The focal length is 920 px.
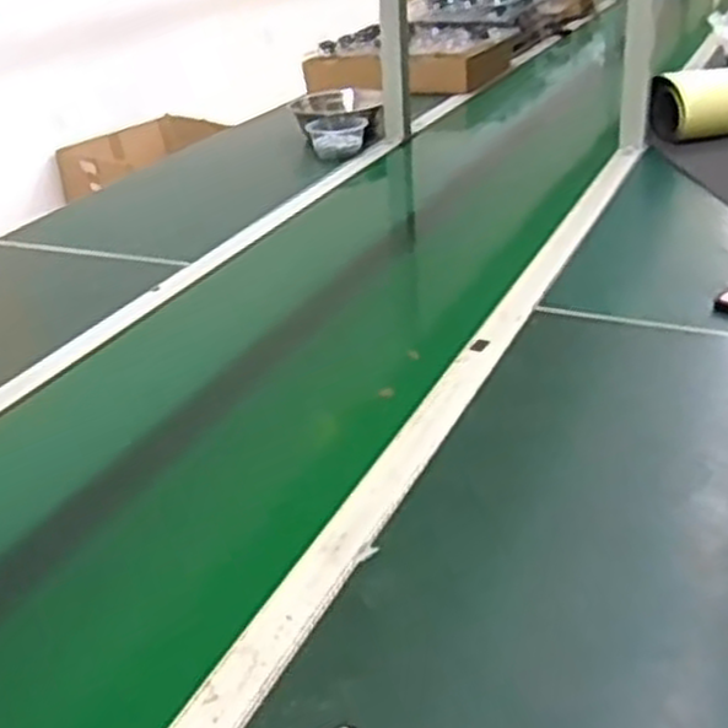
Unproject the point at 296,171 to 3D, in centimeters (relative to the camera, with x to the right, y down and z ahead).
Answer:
(-14.4, -39.0, 182.6)

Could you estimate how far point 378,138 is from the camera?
1.789 m

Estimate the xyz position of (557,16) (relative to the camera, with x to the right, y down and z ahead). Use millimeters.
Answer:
(561, -1035, 2742)

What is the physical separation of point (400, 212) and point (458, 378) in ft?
3.127

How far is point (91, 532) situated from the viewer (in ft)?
3.468

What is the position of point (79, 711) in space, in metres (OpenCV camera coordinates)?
(-0.326, 0.391, 1.028)

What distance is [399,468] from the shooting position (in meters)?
0.791

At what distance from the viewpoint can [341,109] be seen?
5.961ft

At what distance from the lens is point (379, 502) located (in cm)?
74.8

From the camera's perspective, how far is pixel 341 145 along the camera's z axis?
1.680 meters

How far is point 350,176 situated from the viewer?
5.584 ft

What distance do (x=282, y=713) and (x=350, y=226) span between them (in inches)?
48.97

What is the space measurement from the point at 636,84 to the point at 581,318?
703 mm

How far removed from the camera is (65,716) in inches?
40.13

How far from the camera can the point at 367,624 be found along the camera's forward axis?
2.177 ft
